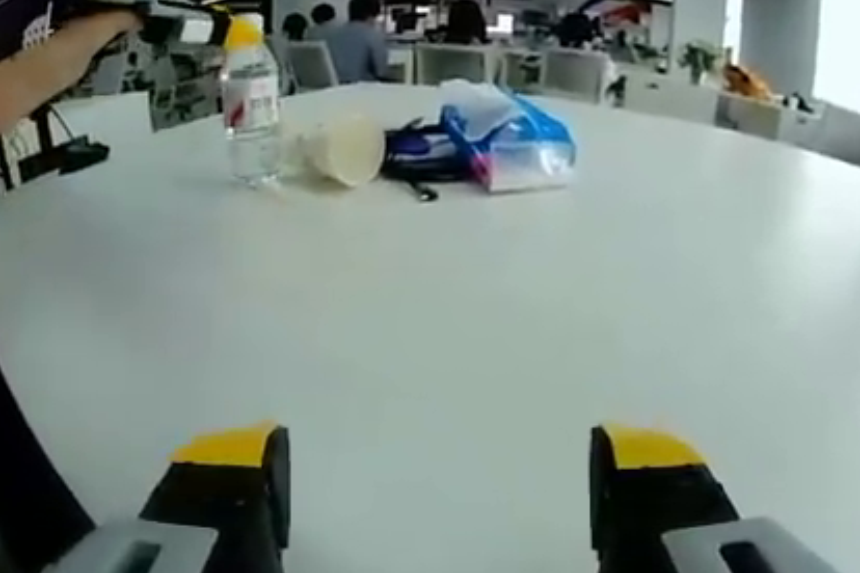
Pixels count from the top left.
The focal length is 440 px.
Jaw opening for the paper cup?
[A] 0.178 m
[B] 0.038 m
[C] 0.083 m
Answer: [C]
